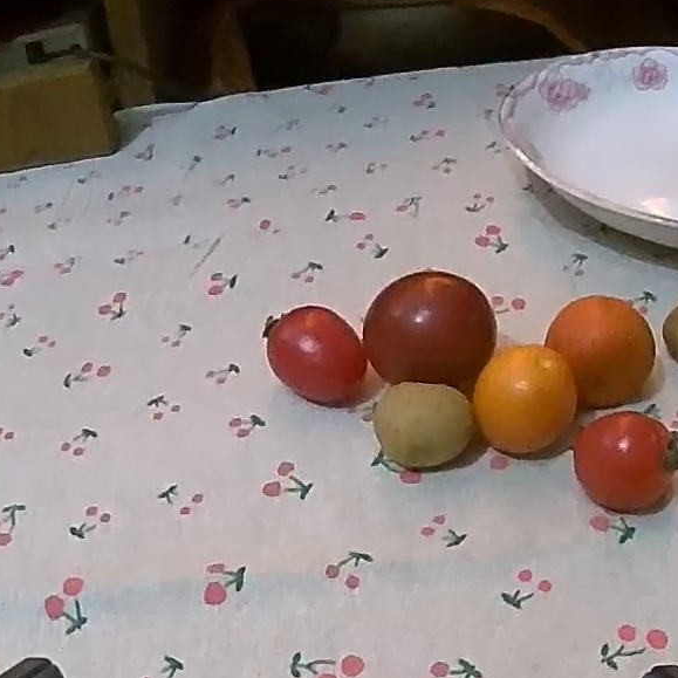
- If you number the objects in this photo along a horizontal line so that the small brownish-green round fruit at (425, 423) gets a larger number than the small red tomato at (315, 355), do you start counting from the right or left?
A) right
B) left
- B
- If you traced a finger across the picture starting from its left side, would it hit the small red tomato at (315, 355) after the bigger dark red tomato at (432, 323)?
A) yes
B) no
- B
